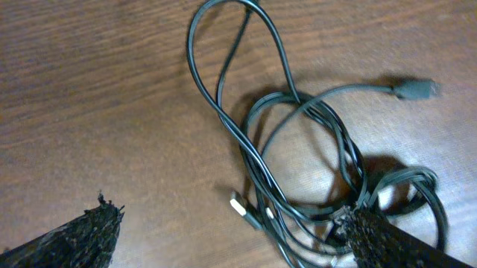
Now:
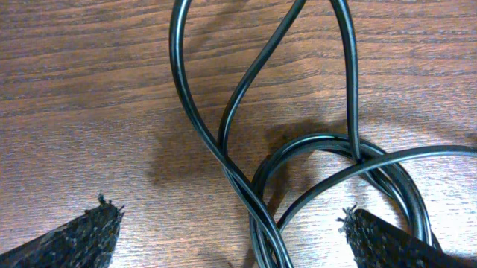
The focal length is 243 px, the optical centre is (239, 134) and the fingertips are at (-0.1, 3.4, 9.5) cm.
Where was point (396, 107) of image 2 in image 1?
[317, 69]
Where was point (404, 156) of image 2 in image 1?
[325, 97]
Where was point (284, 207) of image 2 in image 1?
[261, 144]
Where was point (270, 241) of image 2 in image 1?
[257, 165]
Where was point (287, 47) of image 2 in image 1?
[245, 43]
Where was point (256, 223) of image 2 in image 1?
[247, 156]
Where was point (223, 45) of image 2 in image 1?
[205, 48]
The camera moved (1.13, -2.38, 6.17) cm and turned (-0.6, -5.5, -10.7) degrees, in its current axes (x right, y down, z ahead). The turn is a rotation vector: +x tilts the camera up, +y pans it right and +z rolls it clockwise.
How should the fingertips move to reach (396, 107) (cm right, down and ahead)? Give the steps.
In image 1: (317, 69)
Lens distortion: small
Corrected for the turn = (317, 69) rotated by (0.6, 5.5, 10.7) degrees = (355, 82)
Parallax in x = 355 − 396 = -41 px
Pixels from centre = 355 − 239 = 116 px
Depth = (focal length × move right − pixels from centre × move ahead) ÷ parallax = (243 × 1.13 − 116 × 6.17) ÷ (-41) = (274.59 − 715.72) ÷ (-41) = -441.13 ÷ (-41) = 10.8 cm
Right of the camera = (x − centre x) × depth ÷ focal length = (396 − 239) × 10.8 ÷ 243 = 7.0 cm
Down from the camera = (y − centre y) × depth ÷ focal length = (107 − 134) × 10.8 ÷ 243 = -1.2 cm
From the fingertips = (right, down, depth) − fingertips = (7.0, -1.2, 10.8) − (-0.1, 3.4, 9.5) = (7.1, -4.6, 1.3) cm
Between the fingers? no
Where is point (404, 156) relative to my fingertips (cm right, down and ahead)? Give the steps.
In image 1: (325, 97)
Lens distortion: small
Corrected for the turn = (325, 97) rotated by (0.6, 5.5, 10.7) degrees = (358, 112)
Parallax in x = 358 − 404 = -46 px
Pixels from centre = 358 − 239 = 119 px
Depth = (focal length × move right − pixels from centre × move ahead) ÷ parallax = (243 × 1.13 − 119 × 6.17) ÷ (-46) = (274.59 − 734.23) ÷ (-46) = -459.64 ÷ (-46) = 10.0 cm
Right of the camera = (x − centre x) × depth ÷ focal length = (404 − 239) × 10.0 ÷ 243 = 6.8 cm
Down from the camera = (y − centre y) × depth ÷ focal length = (156 − 134) × 10.0 ÷ 243 = 0.9 cm
From the fingertips = (right, down, depth) − fingertips = (6.8, 0.9, 10.0) − (-0.1, 3.4, 9.5) = (6.9, -2.5, 0.5) cm
Between the fingers? no
